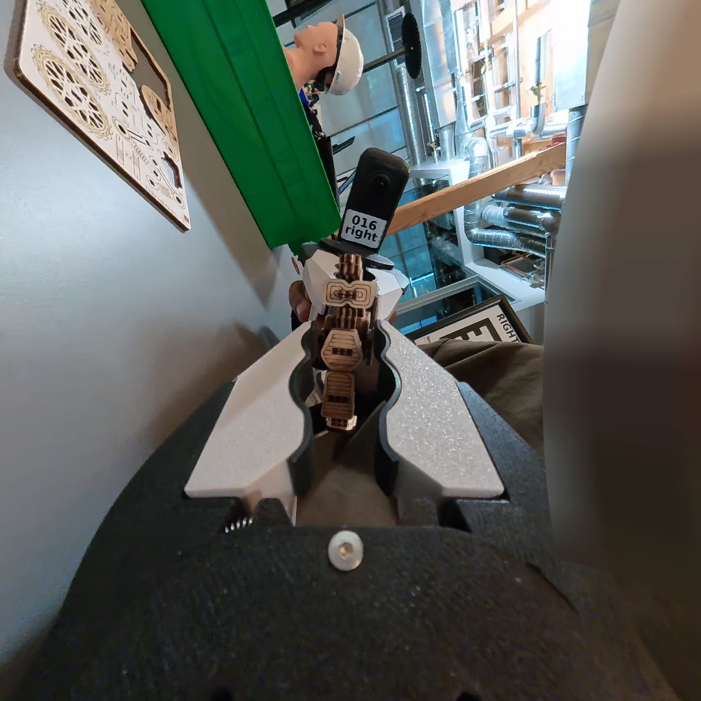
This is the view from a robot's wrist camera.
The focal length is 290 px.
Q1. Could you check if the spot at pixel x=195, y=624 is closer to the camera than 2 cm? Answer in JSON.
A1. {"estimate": false}

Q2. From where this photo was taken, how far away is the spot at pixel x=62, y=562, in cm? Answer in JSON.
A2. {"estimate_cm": 7.5}

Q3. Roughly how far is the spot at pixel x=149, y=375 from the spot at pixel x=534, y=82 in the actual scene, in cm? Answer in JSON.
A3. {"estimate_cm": 338.2}

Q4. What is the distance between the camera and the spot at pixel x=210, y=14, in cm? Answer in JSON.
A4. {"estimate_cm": 26.3}

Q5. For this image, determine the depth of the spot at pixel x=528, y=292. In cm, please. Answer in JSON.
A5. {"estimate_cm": 331.1}

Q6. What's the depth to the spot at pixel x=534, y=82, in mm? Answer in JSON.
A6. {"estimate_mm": 2295}

